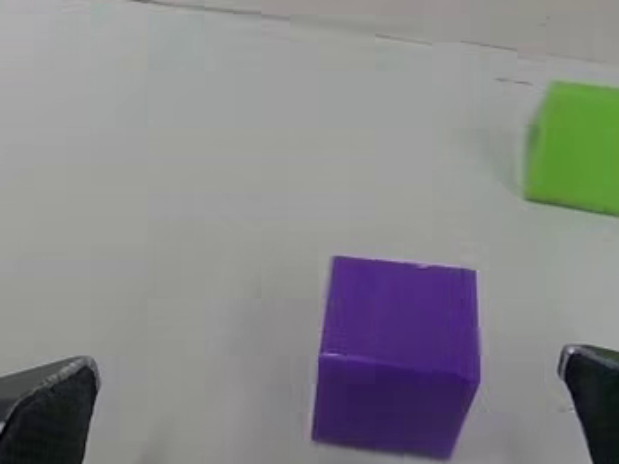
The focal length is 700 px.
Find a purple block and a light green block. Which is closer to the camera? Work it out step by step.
Purple block: pixel (395, 352), depth: about 11.5 cm
Light green block: pixel (596, 148), depth: about 17.6 cm
Compare the depths: 11.5 < 17.6
Answer: purple block
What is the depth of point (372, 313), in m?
0.120
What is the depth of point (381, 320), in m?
0.119
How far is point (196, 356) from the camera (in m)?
0.145
